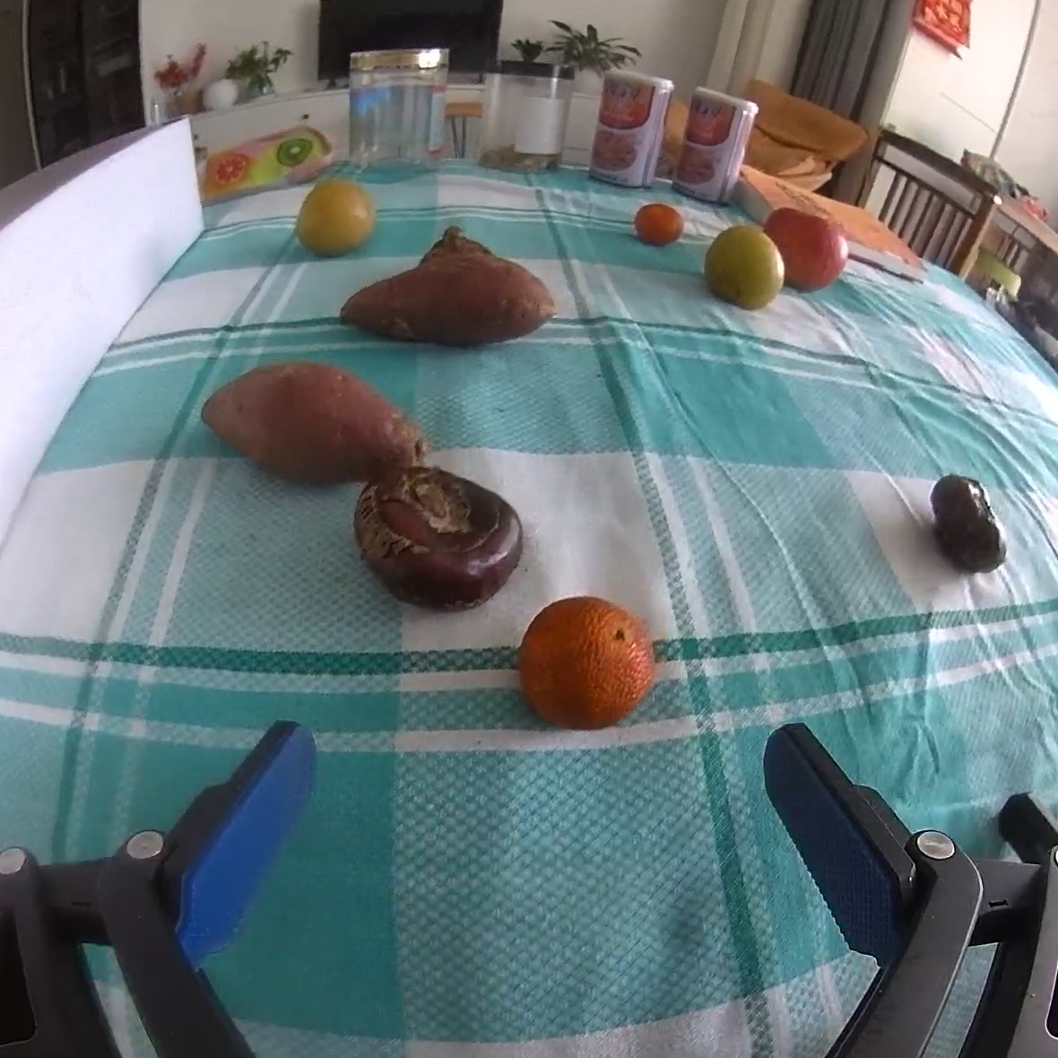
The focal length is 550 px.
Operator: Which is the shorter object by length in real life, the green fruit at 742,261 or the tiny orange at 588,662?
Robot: The tiny orange.
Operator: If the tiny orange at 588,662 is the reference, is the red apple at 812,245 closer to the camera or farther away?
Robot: Farther.
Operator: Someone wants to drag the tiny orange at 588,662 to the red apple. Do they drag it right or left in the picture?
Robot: Right.
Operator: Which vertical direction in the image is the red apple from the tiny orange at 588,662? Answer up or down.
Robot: Up.
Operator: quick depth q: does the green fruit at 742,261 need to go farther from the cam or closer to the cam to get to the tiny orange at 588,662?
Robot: Closer.
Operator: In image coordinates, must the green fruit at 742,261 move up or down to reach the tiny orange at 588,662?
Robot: Down.
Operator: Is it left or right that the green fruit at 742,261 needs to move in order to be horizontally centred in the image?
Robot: Left.
